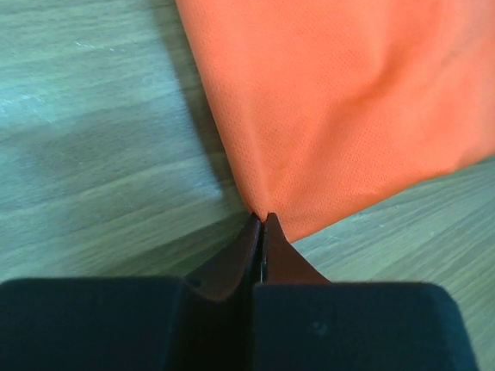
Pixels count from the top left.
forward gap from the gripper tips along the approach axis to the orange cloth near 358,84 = 6.2 centimeters
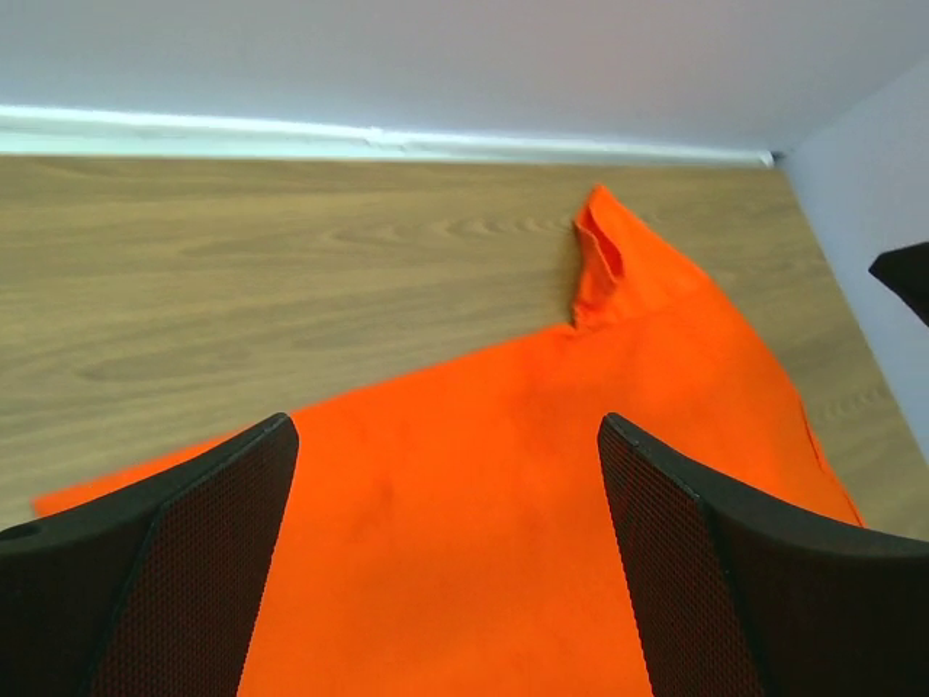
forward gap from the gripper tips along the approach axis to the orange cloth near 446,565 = 4.2 centimeters
